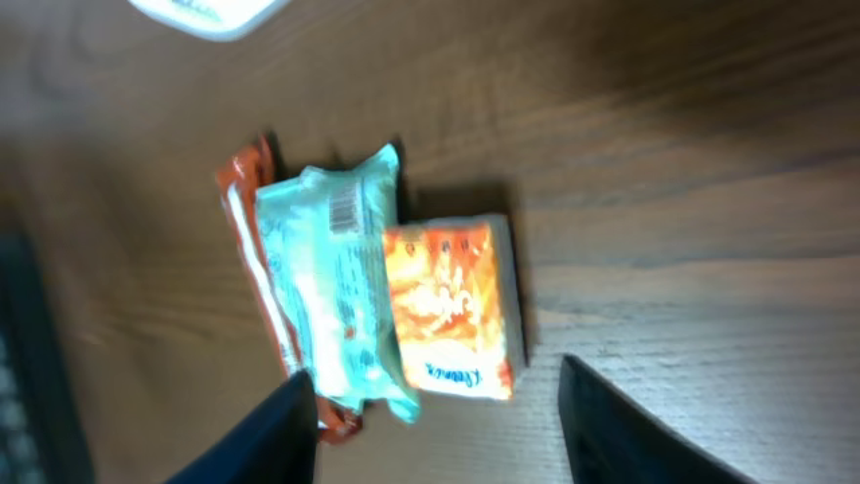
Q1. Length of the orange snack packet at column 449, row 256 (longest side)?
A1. Approximately 7.5 centimetres.

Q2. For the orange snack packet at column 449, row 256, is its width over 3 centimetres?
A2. Yep

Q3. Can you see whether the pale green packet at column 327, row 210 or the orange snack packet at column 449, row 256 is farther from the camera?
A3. The pale green packet is more distant.

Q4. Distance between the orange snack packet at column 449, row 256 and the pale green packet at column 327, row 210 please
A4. It comes to 6.7 centimetres.

